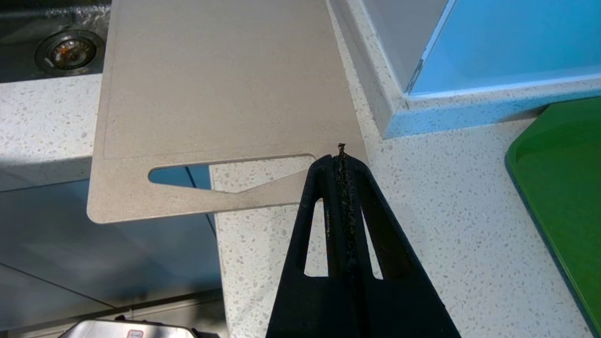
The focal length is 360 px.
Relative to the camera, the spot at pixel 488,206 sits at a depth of 31.0 cm.
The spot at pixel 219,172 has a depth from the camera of 30.9 cm.
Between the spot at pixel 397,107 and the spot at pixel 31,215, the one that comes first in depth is the spot at pixel 397,107.
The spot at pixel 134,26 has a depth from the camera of 38.1 cm.
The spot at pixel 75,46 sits 64.6 cm from the camera.
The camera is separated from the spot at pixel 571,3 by 24.6 cm.
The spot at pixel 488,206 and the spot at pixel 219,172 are 23.4 cm apart.
